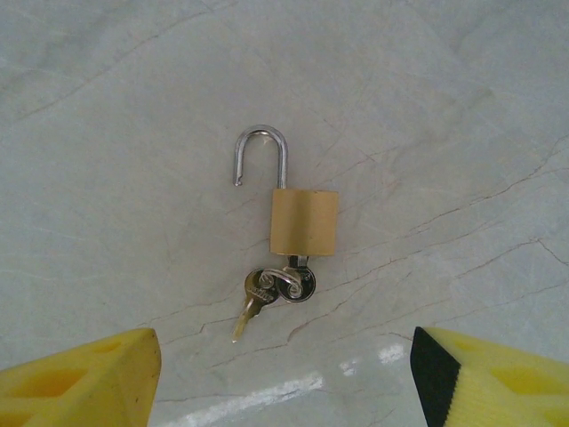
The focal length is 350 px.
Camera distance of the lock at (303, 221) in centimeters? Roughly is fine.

13

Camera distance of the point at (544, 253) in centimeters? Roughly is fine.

15

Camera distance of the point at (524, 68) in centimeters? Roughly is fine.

14

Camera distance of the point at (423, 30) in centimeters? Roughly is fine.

14

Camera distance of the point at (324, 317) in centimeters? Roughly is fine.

14

